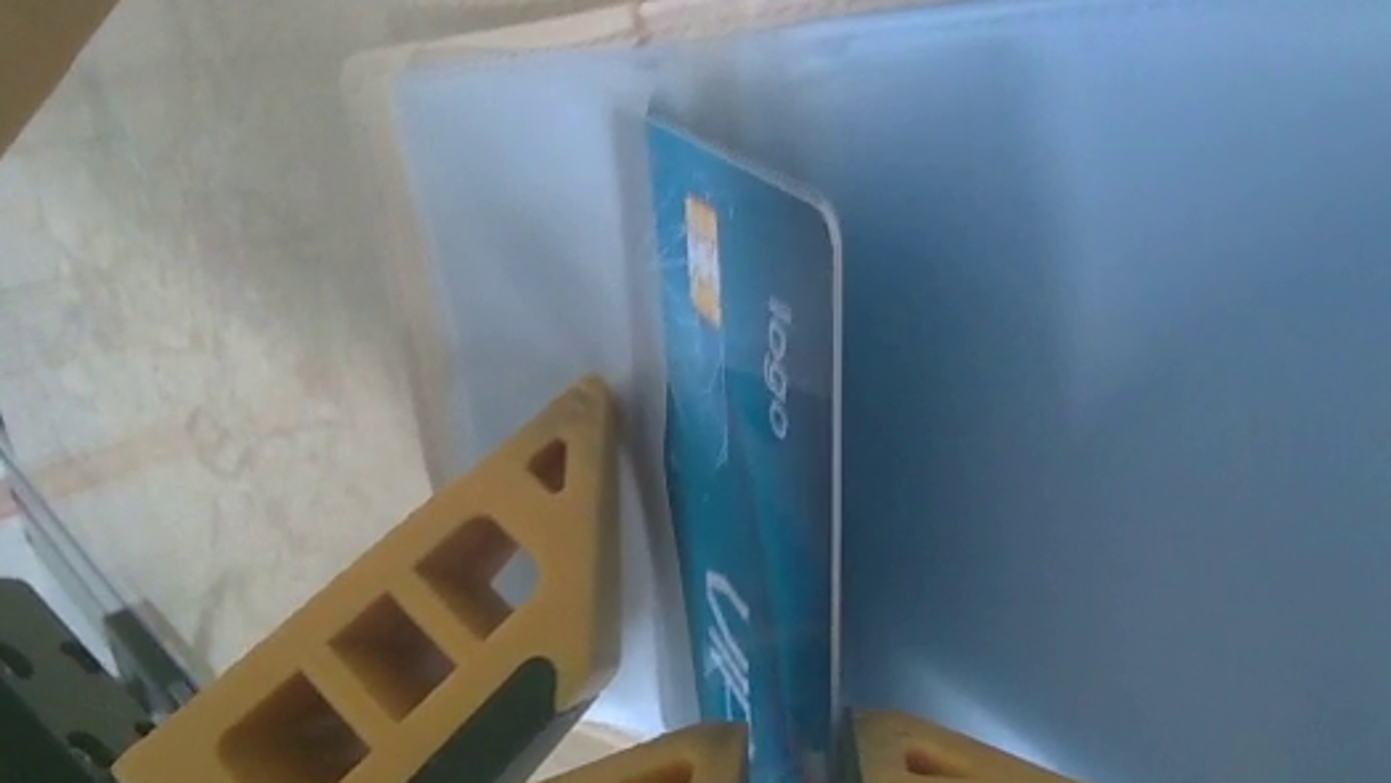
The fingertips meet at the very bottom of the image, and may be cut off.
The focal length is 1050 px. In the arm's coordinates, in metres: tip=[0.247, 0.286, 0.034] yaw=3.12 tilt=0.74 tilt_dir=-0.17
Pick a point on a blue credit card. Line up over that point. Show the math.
Blue credit card: pixel (749, 444)
Spot straight below the gripper: (941, 659)
Gap right in the picture ≈ -0.017 m
Gap up in the picture ≈ 0.023 m
Picture right, in the arm's axes = (cos(yaw), sin(yaw)) = (cos(3.12), sin(3.12)) = (-1.000, 0.022)
Picture up, in the arm's axes = (-sin(yaw), cos(yaw)) = (-0.022, -1.000)
Move = gap right × picture right + gap up × picture up = -0.017 × (-1.000, 0.022) + 0.023 × (-0.022, -1.000) = (0.016, -0.023) m
Goal = tip + move = (0.247, 0.286) + (0.016, -0.023) = (0.263, 0.263) m
Distance to move = √(0.016² + (-0.023)²) = 0.028 m
Lined up before the move (within 0.02 m)? 0.028 ≥ 0.02, so no
